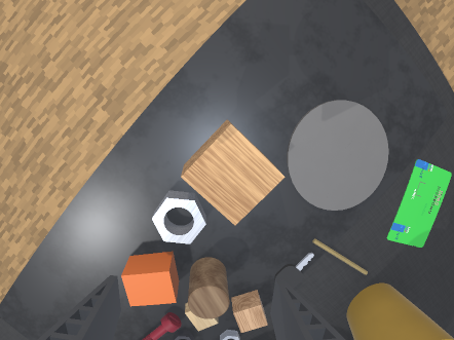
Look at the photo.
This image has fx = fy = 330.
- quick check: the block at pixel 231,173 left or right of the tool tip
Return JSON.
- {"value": "right"}
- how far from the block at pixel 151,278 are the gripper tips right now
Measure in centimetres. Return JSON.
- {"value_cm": 14.2}
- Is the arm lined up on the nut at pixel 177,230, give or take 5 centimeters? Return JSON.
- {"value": true}
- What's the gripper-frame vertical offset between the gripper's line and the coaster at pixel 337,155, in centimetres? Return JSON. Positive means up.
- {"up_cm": 3.3}
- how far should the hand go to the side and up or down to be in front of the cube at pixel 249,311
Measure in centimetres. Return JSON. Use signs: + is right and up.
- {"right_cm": 4.6, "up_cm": -10.7}
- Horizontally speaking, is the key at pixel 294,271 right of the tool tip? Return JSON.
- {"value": true}
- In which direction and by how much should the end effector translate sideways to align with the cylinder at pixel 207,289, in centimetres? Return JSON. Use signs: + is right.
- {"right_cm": 0.8}
